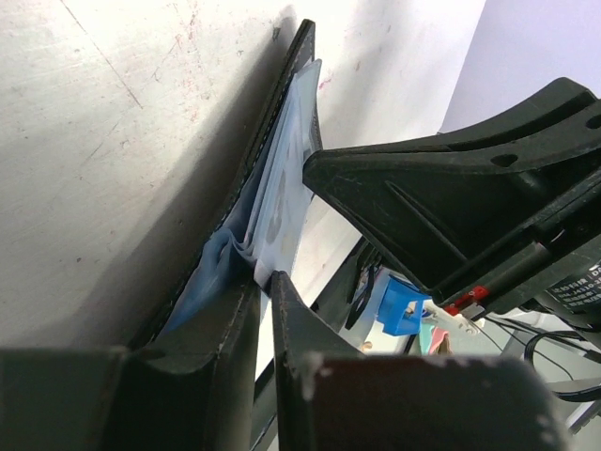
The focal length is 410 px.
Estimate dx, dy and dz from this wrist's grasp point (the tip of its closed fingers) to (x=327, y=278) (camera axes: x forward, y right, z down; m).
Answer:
(0.206, 0.036, 0.027)

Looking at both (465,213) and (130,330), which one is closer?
(130,330)

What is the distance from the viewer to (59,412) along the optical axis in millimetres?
29

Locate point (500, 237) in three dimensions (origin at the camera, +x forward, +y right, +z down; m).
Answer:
(0.172, 0.083, 0.005)

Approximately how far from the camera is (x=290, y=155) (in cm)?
13.4

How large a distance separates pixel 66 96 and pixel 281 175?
0.214 ft

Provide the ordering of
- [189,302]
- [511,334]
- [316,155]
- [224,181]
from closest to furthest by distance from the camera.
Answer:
[189,302] → [224,181] → [316,155] → [511,334]

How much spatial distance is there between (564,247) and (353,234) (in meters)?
0.223

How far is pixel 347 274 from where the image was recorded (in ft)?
1.438

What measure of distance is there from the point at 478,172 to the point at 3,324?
160 mm

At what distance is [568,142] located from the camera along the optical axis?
151mm

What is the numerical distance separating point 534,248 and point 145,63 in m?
0.154

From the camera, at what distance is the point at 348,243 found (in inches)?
14.77

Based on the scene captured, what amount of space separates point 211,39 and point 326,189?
0.289 feet

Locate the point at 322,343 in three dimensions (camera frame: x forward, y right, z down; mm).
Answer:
(81, 4, 23)

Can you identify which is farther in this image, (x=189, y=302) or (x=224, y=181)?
(x=224, y=181)

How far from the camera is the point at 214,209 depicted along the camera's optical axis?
0.142 metres

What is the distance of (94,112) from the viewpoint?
0.083m

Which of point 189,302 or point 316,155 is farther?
point 316,155

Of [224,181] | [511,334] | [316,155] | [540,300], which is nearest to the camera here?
[224,181]

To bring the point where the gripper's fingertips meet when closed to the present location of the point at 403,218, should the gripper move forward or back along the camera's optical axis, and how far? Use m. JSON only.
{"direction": "forward", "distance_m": 0.035}

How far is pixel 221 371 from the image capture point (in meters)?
0.065

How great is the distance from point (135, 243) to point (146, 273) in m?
0.013

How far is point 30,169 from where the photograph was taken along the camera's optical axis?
2.95 inches

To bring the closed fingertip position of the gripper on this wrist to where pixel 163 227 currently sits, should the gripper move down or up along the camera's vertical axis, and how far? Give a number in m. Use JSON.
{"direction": "up", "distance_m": 0.018}

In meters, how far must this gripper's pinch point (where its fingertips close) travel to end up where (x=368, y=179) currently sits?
0.063

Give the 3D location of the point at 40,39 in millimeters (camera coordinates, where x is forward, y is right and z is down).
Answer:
(68, -45, -32)
